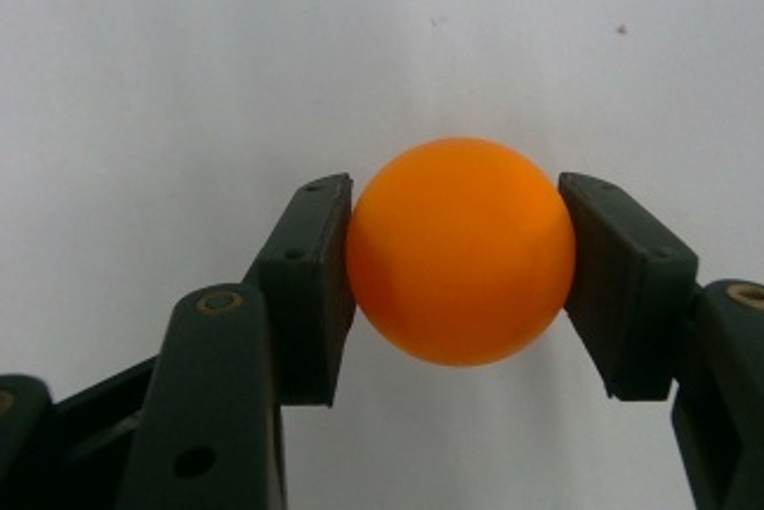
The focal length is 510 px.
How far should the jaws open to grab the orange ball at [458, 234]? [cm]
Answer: Approximately 3.9 cm.
